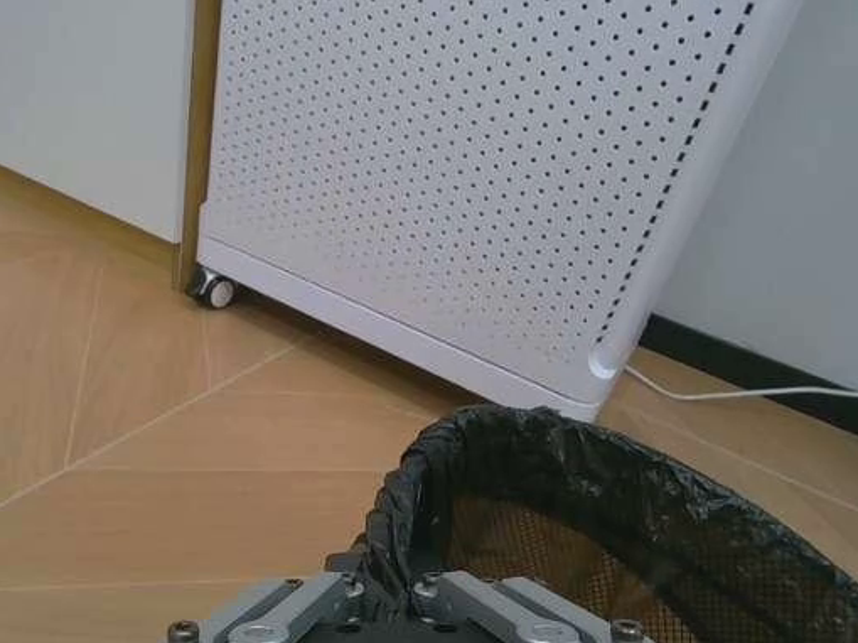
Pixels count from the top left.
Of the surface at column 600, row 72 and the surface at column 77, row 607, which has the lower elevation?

surface at column 77, row 607

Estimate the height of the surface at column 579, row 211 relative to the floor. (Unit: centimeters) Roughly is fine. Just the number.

28

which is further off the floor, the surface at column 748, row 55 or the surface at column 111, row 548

surface at column 748, row 55

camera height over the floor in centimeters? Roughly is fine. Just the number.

44

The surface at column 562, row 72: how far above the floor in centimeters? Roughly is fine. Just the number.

39

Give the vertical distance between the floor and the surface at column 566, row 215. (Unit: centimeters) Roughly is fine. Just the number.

28

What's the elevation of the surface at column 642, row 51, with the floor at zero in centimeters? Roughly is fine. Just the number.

42

